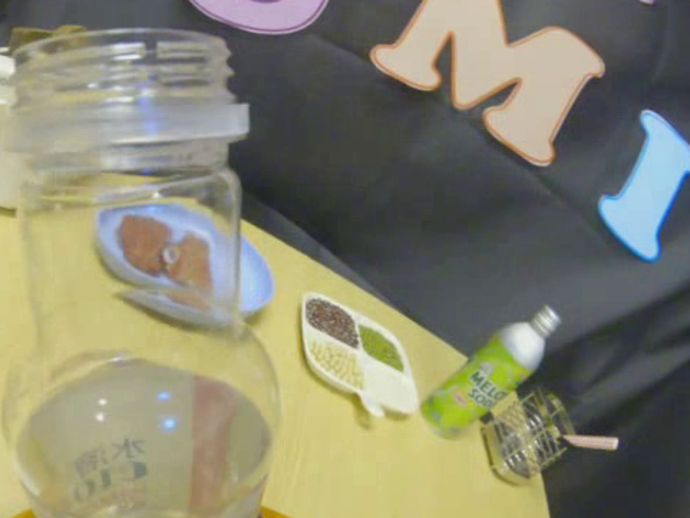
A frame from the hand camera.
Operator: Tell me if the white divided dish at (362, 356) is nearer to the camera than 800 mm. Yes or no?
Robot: Yes.
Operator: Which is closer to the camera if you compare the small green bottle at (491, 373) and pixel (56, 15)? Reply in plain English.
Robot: Between pixel (56, 15) and the small green bottle at (491, 373), the nearer to the camera turns out to be the small green bottle at (491, 373).
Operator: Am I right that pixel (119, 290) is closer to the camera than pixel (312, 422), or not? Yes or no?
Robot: Yes.
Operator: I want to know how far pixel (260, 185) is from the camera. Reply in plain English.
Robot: In this image, the depth of pixel (260, 185) is roughly 820 mm.
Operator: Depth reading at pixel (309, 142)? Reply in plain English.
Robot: The distance between the lens and pixel (309, 142) is 778 mm.
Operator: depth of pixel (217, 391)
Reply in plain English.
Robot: In this image, the depth of pixel (217, 391) is roughly 81 mm.
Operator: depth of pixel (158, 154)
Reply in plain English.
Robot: From where the picture was taken, pixel (158, 154) is about 67 mm away.
